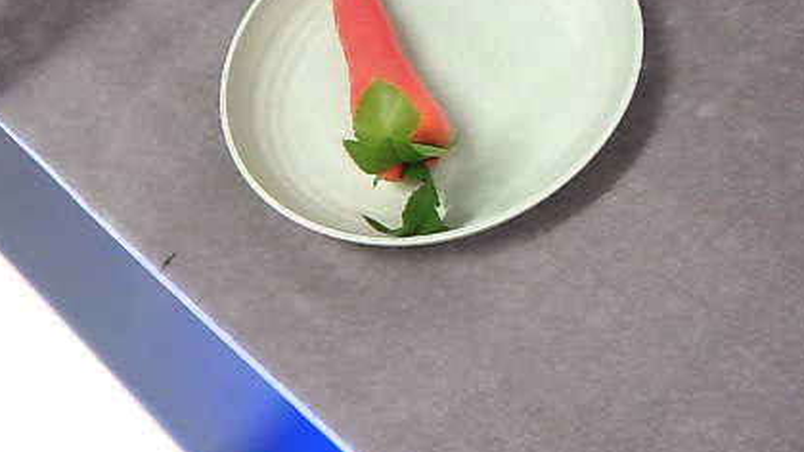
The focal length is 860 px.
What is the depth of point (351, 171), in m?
0.42
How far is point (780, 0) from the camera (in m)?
0.40
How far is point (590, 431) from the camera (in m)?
0.35
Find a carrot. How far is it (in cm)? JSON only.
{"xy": [376, 37], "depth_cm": 41.8}
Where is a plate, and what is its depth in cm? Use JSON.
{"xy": [525, 14], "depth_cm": 42.9}
